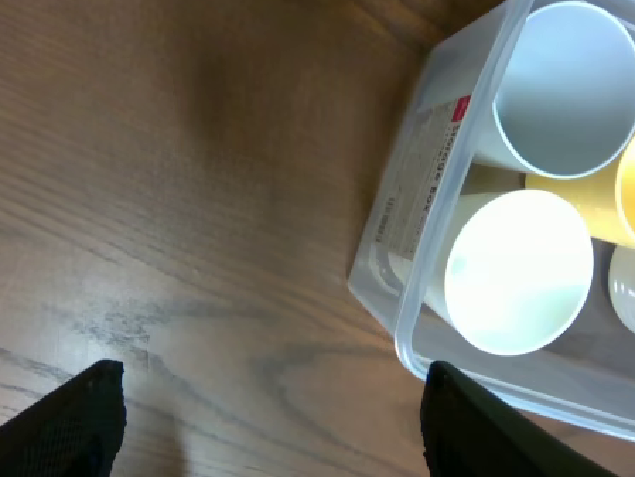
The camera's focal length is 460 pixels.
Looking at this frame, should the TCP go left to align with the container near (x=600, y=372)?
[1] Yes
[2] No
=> 2
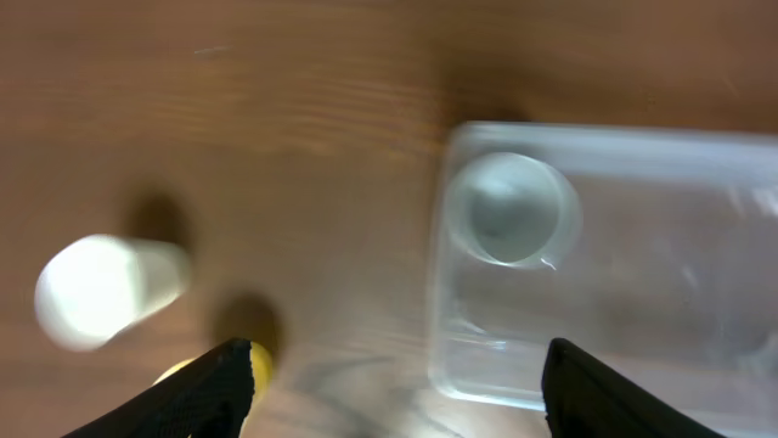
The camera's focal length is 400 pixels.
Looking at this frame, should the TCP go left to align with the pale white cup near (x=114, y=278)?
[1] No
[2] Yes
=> 2
